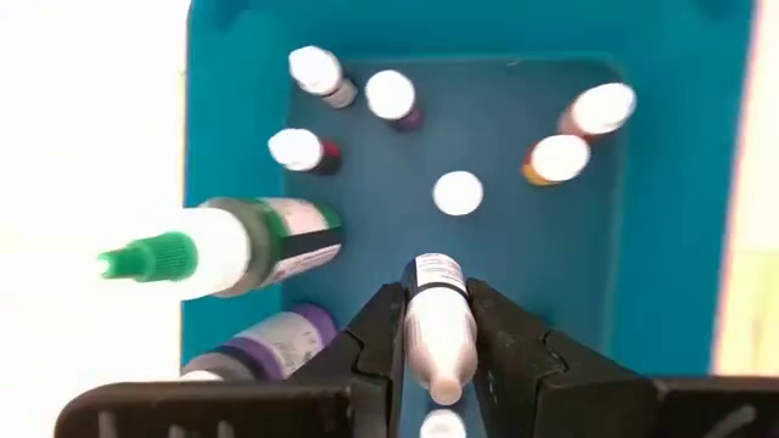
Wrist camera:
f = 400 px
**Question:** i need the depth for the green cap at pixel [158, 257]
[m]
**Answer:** Approximately 0.100 m.

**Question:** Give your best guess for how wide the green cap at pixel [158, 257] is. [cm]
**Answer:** Best guess: 1.1 cm.

